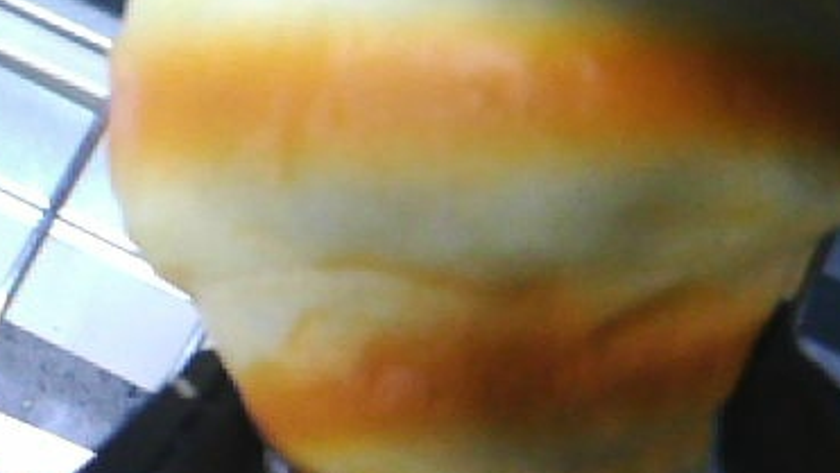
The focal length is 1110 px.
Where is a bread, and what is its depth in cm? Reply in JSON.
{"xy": [496, 116], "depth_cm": 8.8}
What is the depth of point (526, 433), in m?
0.095
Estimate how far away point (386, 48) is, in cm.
9.0
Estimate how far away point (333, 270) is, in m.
0.093
